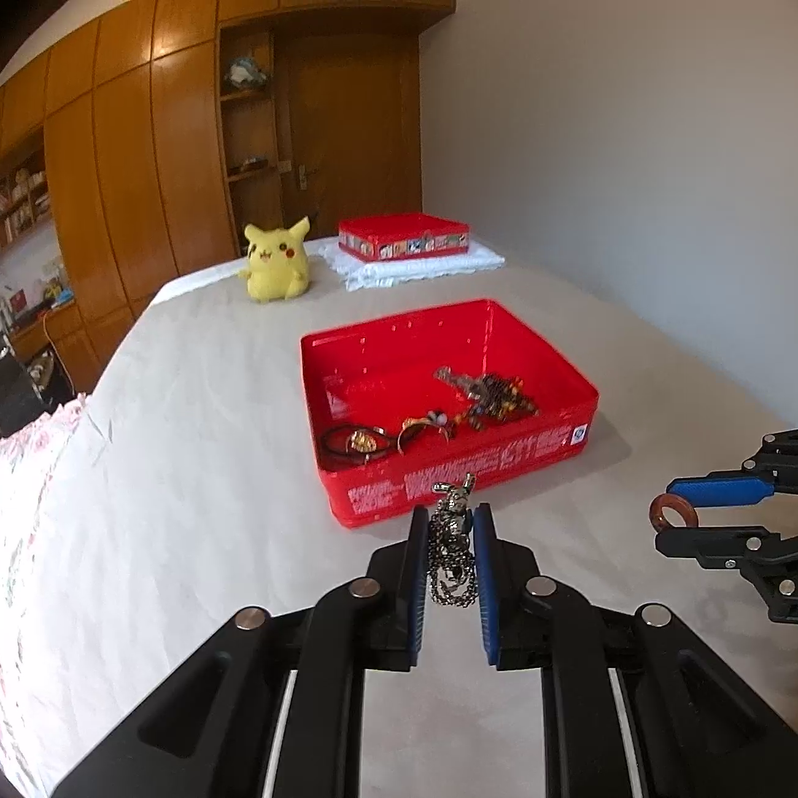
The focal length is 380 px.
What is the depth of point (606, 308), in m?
0.626
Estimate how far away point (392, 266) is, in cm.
68.3
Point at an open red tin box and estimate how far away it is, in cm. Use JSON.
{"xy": [340, 369], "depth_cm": 44.6}
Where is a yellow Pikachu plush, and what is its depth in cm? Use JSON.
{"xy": [276, 261], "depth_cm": 58.2}
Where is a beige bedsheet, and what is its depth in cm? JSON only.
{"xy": [205, 461], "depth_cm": 33.6}
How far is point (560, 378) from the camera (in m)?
0.371
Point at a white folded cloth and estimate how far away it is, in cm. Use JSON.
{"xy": [420, 267], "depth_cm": 70.6}
